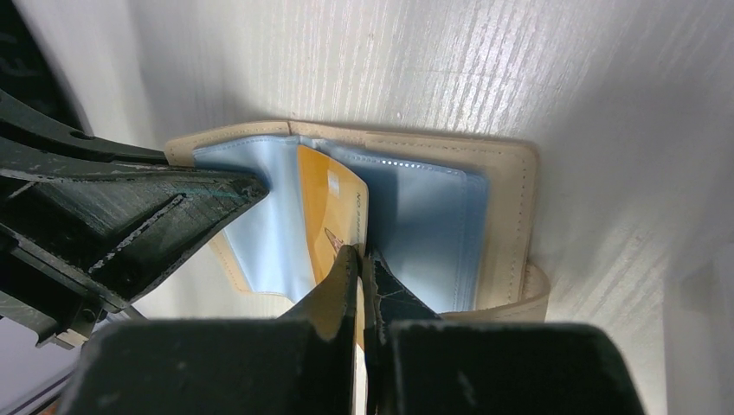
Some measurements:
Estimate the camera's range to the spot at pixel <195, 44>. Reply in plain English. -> The z-distance from the camera to the spot at pixel <195, 44> is 17.3 cm.
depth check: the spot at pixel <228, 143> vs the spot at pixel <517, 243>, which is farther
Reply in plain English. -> When the spot at pixel <228, 143> and the spot at pixel <517, 243> are compared by camera distance, the farther is the spot at pixel <228, 143>.
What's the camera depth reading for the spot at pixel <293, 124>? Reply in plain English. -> The spot at pixel <293, 124> sits 15.7 cm from the camera.
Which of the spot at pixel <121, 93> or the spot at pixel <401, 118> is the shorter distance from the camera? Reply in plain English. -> Looking at the spot at pixel <121, 93> and the spot at pixel <401, 118>, what sits nearer the lens is the spot at pixel <401, 118>.
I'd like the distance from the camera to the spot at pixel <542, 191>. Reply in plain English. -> Measured from the camera, the spot at pixel <542, 191> is 11.2 cm away.
